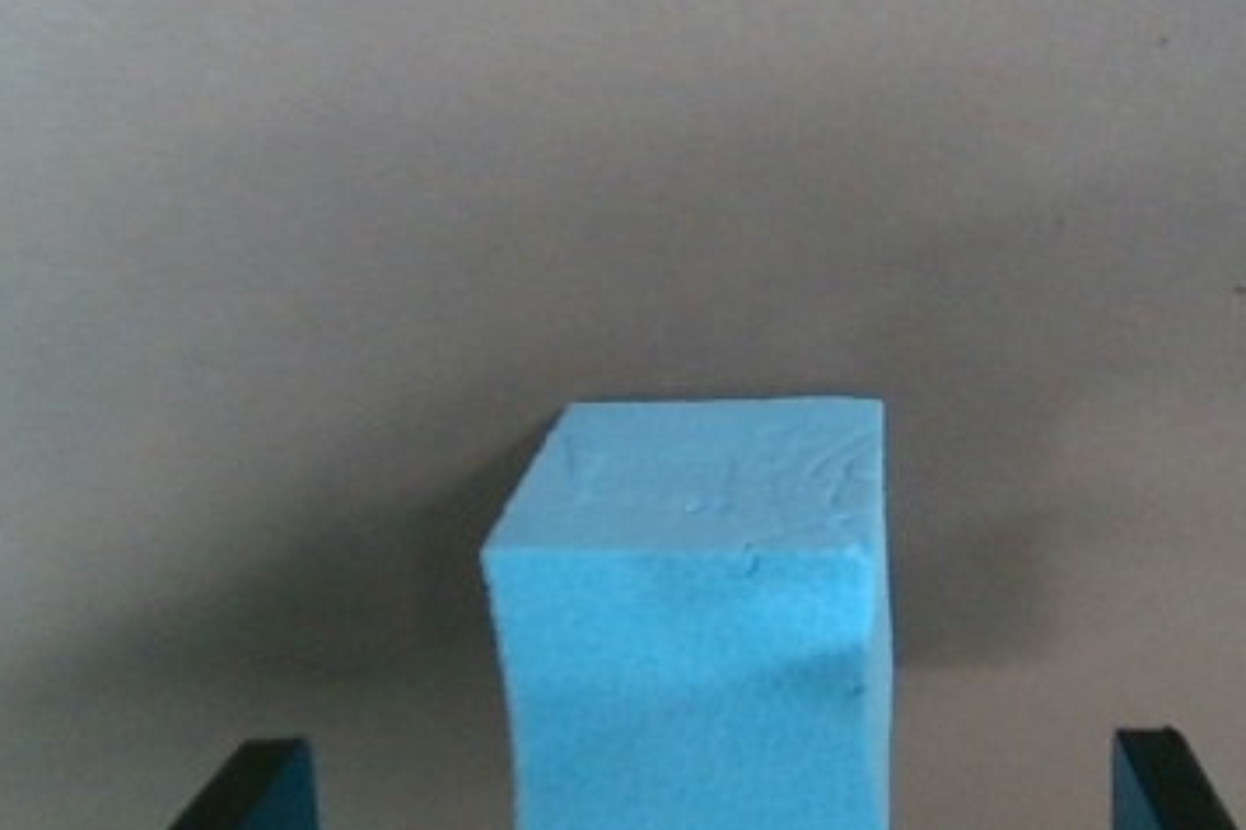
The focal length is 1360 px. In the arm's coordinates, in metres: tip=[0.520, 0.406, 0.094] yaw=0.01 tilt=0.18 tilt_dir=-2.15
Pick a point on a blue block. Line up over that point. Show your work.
Blue block: at (705, 649)
Going straight down, the gripper lands at: (744, 655)
Offset right in the image ≈ -0.006 m
Offset up in the image ≈ 0.001 m
Image right, in the arm's axes = (cos(yaw), sin(yaw)) = (cos(0.01), sin(0.01)) = (1.000, 0.010)
Image up, in the arm's axes = (-sin(yaw), cos(yaw)) = (-0.010, 1.000)
Move = offset right · image right + offset up · image up = -0.006 · (1.000, 0.010) + 0.001 · (-0.010, 1.000) = (-0.006, 0.001) m
New position = tip + move = (0.520, 0.406) + (-0.006, 0.001) = (0.514, 0.407) m
Distance to move = √((-0.006)² + 0.001²) = 0.006 m
Already lined up (within 0.02 m)? 0.006 < 0.02, so yes
